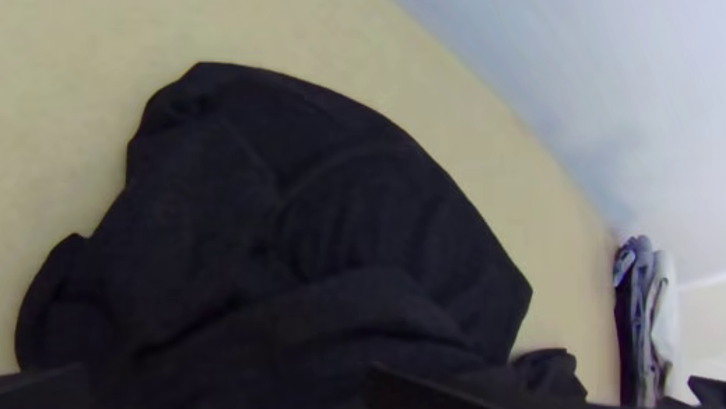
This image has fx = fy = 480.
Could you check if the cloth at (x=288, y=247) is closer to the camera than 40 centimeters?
Yes

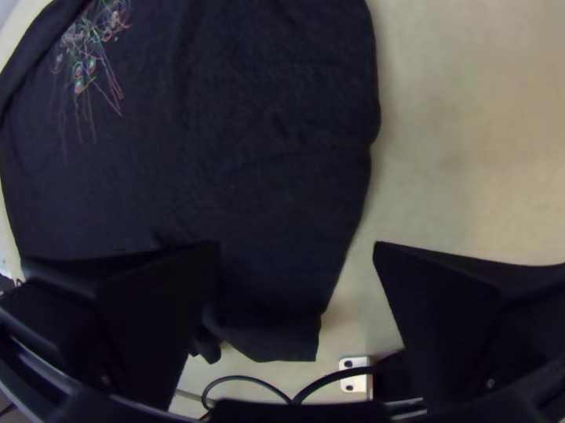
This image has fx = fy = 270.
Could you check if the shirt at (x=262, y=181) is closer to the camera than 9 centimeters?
No

